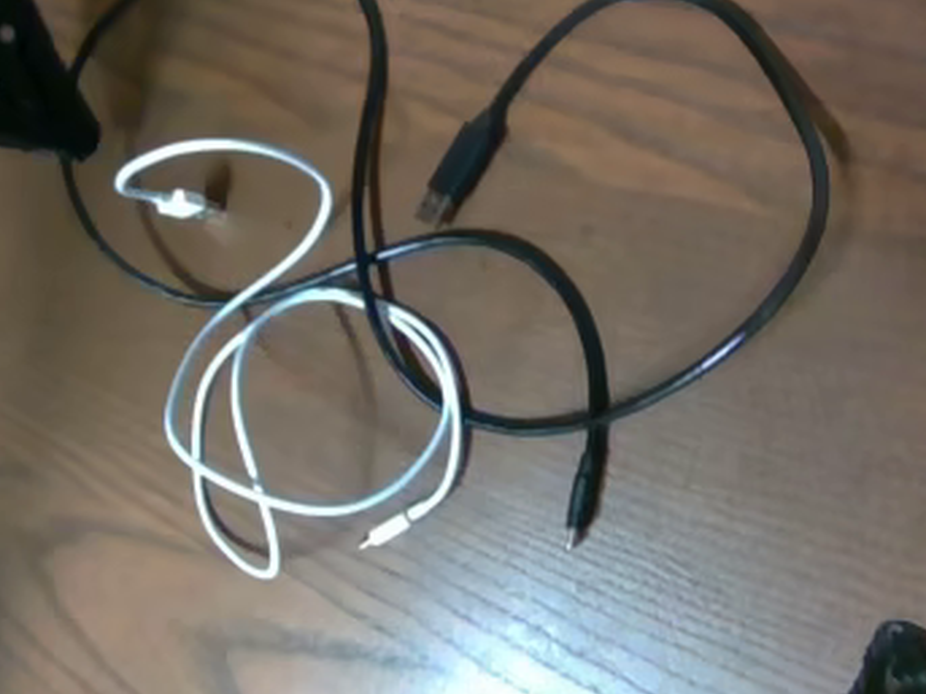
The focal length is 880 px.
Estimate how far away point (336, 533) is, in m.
0.34
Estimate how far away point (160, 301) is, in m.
0.38
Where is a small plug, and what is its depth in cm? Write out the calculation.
Position in the image: (481, 139)
Edge pixels: (426, 223), (493, 119)
Span in the image = √((493 − 426)² + (223 − 119)²) = 124 px
Actual span ≈ 4.4 cm
Distance = focal length × actual span / span in the image = 880 × 4.4 / 124 = 31.2 cm
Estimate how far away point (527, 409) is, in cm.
30.5
